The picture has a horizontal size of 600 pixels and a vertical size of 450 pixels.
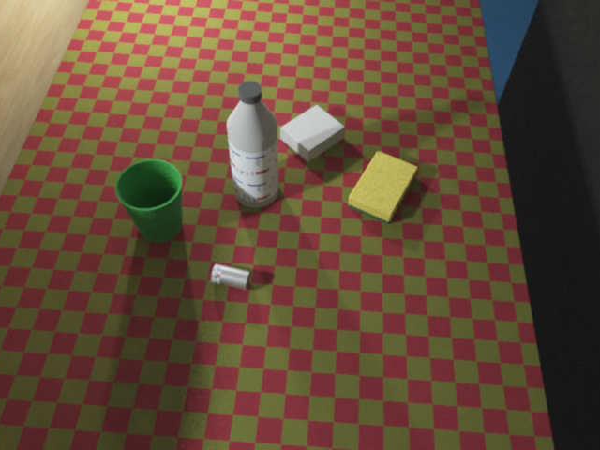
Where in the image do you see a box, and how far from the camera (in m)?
[312, 132], 0.982 m

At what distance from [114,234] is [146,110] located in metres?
0.260

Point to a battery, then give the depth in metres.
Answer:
(231, 277), 0.827 metres

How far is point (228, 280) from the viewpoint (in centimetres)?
82.9

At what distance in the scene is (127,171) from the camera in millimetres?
840

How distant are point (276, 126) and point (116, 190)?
0.764 ft

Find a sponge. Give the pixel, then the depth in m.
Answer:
(382,187), 0.923 m

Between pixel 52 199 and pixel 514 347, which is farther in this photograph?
pixel 52 199

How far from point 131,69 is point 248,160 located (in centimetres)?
40.2

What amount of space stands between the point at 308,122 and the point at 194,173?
8.12 inches

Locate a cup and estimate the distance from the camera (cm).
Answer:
(152, 192), 89.2 cm

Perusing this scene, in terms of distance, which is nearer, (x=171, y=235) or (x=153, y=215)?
(x=153, y=215)

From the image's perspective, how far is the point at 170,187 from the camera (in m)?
0.881

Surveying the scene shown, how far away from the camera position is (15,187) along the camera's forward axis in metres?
0.940

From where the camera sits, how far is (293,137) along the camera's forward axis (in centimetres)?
97.5

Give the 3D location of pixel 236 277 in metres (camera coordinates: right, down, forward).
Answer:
(-0.087, 0.072, 0.827)

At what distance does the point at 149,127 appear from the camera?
3.344ft

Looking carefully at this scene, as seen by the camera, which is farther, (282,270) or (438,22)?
(438,22)

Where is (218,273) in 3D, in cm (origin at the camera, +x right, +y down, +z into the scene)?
(-11.2, 6.7, 83.0)

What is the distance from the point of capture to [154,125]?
1.022 meters

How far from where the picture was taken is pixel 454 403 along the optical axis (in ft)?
2.480
